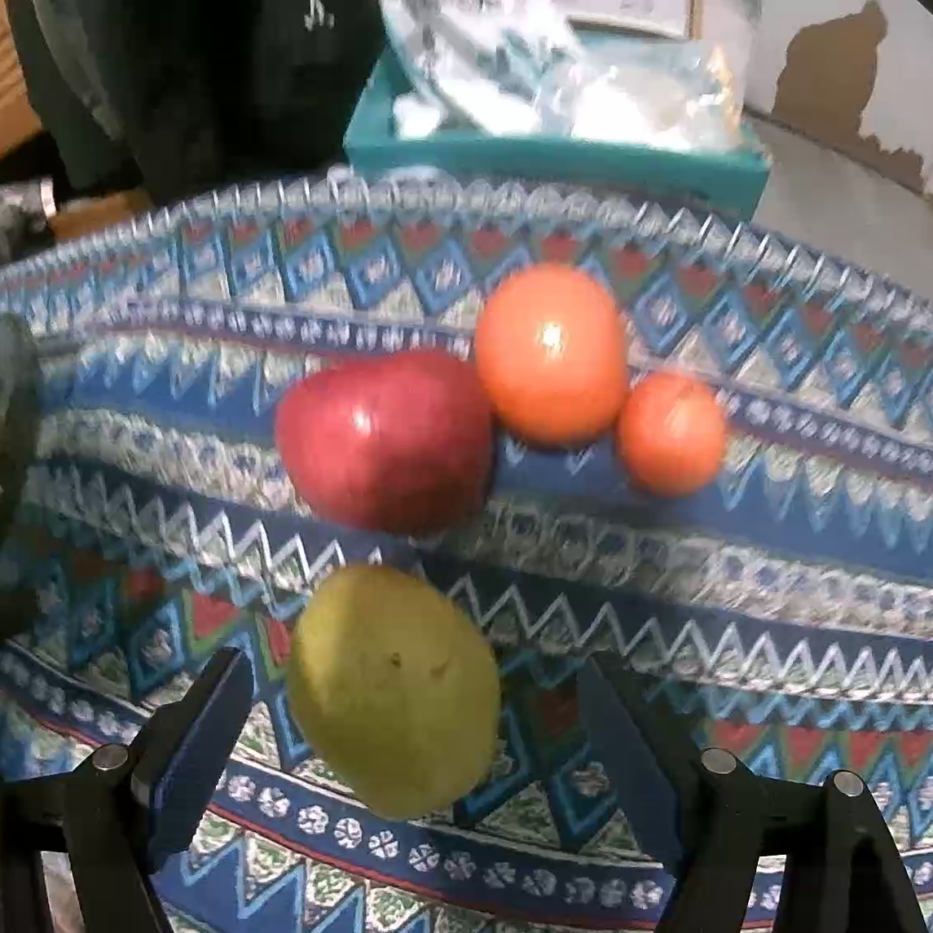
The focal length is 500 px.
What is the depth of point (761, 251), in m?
0.185
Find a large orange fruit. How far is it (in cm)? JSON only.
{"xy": [549, 351], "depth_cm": 15.1}
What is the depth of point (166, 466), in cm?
21.4
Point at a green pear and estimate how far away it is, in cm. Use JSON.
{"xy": [394, 693], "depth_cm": 11.8}
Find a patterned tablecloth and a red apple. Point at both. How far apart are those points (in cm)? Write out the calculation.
Patterned tablecloth: pixel (802, 653), depth ≈ 15.3 cm
Red apple: pixel (386, 441), depth ≈ 14.1 cm
Offset across the image ≈ 18.0 cm
Depth offset = 15.3 - 14.1 = 1.2 cm
Distance = √(offset across the image² + depth offset²) = √(18.0² + 1.2²) = 18.0 cm
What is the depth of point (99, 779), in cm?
6.0
